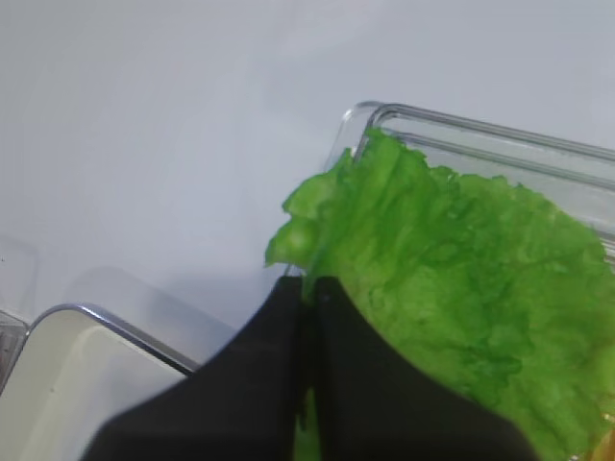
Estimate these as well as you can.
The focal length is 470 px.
How far must I translate sideways so my jaws align with the lettuce leaf?
Answer:
6.5 centimeters to the right.
What's the forward offset of the lettuce leaf from the fingertips along the tool axis?
Answer:
Around 4.4 centimeters.
